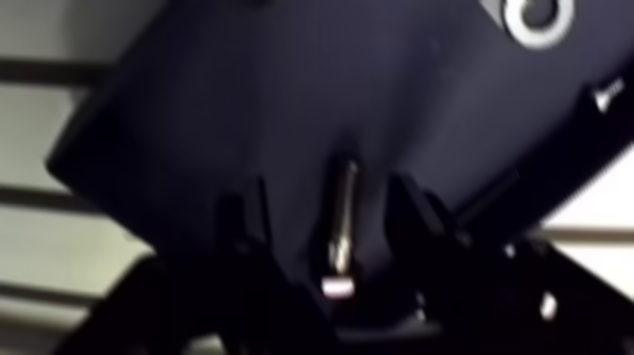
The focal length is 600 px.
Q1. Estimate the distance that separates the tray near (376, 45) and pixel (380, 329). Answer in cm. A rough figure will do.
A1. 10 centimetres

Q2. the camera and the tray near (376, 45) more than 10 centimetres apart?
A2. yes

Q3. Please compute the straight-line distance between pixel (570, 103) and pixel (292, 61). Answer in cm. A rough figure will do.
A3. 10 centimetres

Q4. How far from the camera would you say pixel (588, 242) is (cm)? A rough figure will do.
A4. 24 centimetres

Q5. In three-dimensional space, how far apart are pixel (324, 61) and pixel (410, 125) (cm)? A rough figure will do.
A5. 4 centimetres

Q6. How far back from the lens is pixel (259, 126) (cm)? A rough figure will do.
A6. 18 centimetres

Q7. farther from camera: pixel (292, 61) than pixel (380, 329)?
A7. no

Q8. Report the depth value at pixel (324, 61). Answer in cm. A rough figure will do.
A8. 17 centimetres

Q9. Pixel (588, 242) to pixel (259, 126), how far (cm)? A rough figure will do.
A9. 15 centimetres

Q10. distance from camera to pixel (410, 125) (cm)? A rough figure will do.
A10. 19 centimetres

